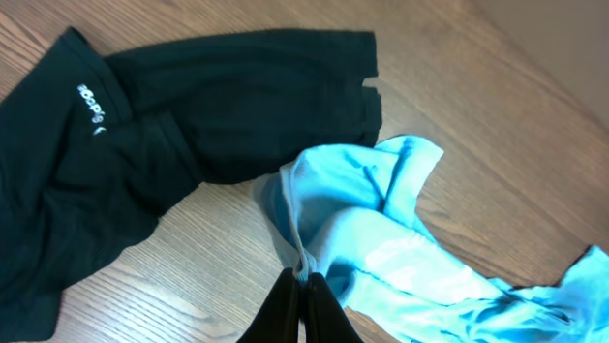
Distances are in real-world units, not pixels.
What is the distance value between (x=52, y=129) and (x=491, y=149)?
1.764 feet

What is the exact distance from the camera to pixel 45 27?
1.124ft

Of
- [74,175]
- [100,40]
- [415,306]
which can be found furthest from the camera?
[415,306]

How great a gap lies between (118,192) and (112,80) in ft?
0.381

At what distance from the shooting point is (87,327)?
365 millimetres

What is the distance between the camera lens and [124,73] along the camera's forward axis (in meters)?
0.342

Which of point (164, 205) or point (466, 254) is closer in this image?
point (164, 205)

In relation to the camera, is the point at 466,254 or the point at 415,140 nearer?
the point at 415,140

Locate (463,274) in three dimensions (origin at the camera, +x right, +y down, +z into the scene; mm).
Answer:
(215, 139, 421)

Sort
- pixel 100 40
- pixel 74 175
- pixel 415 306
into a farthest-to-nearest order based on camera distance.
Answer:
pixel 415 306 > pixel 100 40 > pixel 74 175

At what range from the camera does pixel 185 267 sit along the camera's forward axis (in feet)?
1.251

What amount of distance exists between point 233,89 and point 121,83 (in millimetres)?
118

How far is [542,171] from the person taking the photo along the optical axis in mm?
462

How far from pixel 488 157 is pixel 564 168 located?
133 millimetres

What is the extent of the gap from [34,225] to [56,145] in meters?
0.091

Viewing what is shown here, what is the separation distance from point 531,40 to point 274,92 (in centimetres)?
37.9

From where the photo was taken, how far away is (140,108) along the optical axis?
336mm

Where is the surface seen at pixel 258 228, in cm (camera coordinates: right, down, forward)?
(-5.8, 7.1, 39.4)

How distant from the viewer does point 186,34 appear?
36.8cm

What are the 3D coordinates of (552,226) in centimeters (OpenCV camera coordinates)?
(37.4, 8.3, 46.8)

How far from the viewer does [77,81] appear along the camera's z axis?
32.0 cm

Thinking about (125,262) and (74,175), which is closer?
(74,175)

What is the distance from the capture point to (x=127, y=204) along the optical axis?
32.8cm
